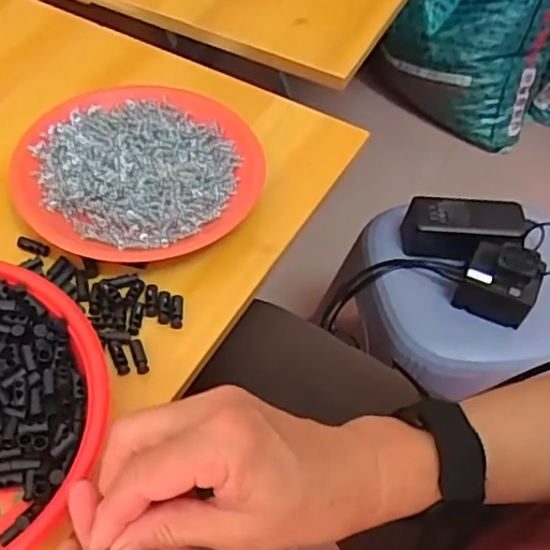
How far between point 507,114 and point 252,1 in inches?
28.39

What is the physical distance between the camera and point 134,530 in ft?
0.806

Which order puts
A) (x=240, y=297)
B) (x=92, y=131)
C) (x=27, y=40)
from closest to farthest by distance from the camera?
(x=240, y=297) < (x=92, y=131) < (x=27, y=40)

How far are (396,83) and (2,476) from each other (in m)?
1.220

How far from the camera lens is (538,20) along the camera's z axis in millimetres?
1304

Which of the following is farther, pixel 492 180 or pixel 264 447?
pixel 492 180

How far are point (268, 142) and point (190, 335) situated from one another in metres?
0.214

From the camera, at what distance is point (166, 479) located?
0.773 feet

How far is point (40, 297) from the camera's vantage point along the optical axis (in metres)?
0.401

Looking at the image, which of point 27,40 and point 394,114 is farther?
point 394,114

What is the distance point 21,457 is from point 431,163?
4.273 feet

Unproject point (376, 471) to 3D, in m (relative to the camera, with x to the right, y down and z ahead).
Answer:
(0.045, 0.088, 0.266)

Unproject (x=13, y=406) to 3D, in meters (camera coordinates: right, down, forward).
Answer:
(-0.162, 0.082, 0.351)

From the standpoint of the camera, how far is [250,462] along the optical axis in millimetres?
237

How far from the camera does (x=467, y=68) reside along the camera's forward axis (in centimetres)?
133.9

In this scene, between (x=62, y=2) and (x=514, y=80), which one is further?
(x=514, y=80)

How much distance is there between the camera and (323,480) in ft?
0.816

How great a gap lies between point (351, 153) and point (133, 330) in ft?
0.880

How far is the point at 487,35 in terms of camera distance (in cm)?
130.7

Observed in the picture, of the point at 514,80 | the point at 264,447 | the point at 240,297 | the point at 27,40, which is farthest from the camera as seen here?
the point at 514,80

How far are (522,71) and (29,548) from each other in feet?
4.370

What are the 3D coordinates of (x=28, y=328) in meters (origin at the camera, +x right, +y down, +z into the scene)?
(-0.166, 0.037, 0.390)

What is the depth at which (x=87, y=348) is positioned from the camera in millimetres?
385
